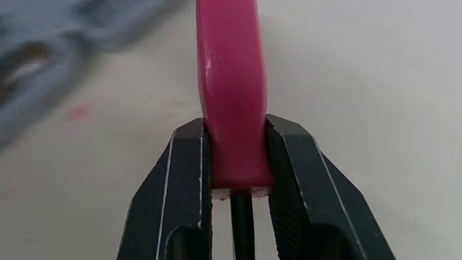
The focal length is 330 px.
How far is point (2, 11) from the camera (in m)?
0.165
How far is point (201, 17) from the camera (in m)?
0.100
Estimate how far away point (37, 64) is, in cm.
15.4
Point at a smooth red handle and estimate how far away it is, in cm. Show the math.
Position in the image: (231, 78)
Edges: (198, 73), (264, 68)
Apparent span = √((264 − 198)² + (73 − 68)²) = 66 px
True span ≈ 1.9 cm
Depth = focal length × true span / apparent span = 330 × 1.9 / 66 = 9.5 cm
